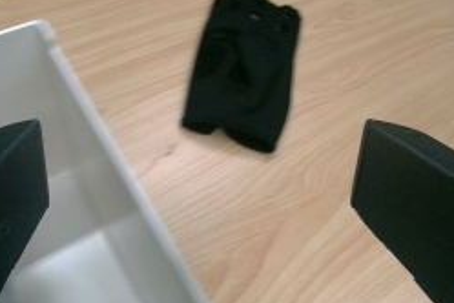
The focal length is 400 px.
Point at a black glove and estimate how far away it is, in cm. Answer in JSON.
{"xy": [237, 99], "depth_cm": 34.5}
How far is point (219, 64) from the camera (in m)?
0.36
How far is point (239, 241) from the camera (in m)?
0.30
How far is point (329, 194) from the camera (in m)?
0.33
